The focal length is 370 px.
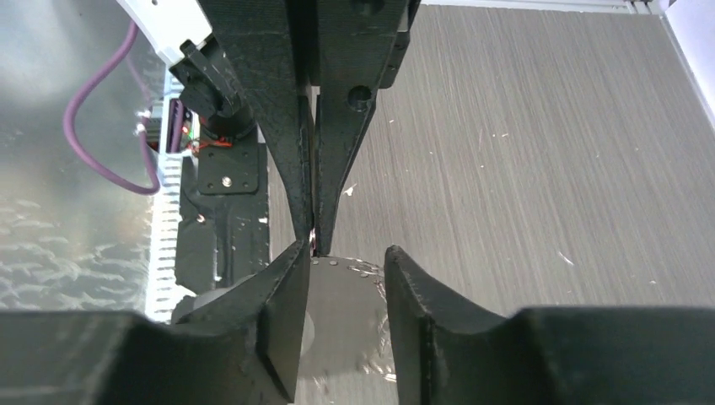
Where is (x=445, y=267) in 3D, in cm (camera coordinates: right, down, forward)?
(11.2, 7.4, 44.4)

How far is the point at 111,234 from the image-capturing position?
15.69 inches

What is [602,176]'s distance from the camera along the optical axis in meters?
0.523

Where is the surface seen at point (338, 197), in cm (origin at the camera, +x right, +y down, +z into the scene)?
(-0.6, -0.4, 14.5)

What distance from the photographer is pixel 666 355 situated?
0.106 ft

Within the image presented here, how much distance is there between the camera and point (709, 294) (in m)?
0.484

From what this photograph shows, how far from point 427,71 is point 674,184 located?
1.326ft

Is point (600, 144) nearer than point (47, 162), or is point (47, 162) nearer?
point (47, 162)

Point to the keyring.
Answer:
(350, 308)

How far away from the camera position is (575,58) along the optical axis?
1.953 ft

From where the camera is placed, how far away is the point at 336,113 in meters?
0.118

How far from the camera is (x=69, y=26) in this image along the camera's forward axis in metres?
0.478

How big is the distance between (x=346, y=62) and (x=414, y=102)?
0.440 m

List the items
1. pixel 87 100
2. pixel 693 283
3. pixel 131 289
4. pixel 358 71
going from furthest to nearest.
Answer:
1. pixel 693 283
2. pixel 87 100
3. pixel 131 289
4. pixel 358 71

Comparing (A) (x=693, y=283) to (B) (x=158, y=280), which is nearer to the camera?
(B) (x=158, y=280)

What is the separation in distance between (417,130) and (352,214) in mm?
156

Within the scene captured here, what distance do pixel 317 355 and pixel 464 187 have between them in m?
0.278

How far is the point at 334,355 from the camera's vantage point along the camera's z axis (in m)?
0.392
